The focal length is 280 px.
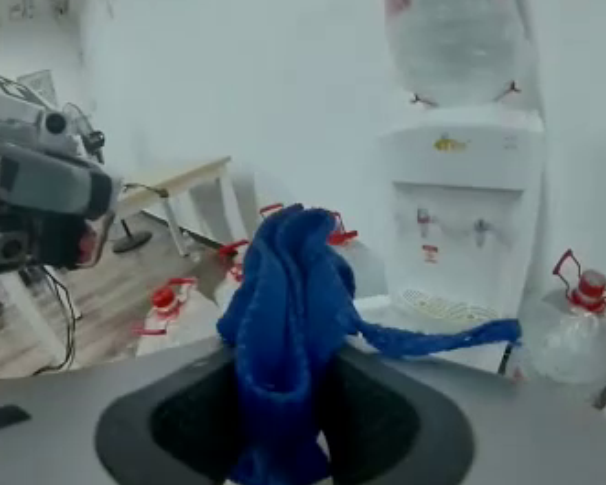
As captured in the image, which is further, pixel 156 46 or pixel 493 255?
pixel 156 46

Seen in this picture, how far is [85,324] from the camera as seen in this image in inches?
57.85

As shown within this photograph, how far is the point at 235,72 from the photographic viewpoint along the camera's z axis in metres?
1.024

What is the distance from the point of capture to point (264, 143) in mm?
1116

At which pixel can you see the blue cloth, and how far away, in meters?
(282, 301), 0.103 meters

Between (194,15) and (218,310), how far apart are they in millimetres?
1332

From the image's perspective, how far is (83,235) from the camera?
6.20 inches

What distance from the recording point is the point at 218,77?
1.105 meters

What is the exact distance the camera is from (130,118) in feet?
6.613

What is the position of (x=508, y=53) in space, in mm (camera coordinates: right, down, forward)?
(379, -326, 360)

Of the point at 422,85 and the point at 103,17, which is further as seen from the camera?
the point at 103,17

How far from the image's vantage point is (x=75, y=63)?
101.14 inches

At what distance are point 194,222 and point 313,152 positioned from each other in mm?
1396

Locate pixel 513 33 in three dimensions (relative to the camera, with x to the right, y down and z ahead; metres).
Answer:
(0.383, -0.354, 0.335)

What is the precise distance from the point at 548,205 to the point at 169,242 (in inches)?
98.27

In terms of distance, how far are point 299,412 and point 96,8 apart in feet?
11.454

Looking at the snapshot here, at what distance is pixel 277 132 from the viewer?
103.9cm

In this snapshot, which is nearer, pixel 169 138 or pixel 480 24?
pixel 480 24
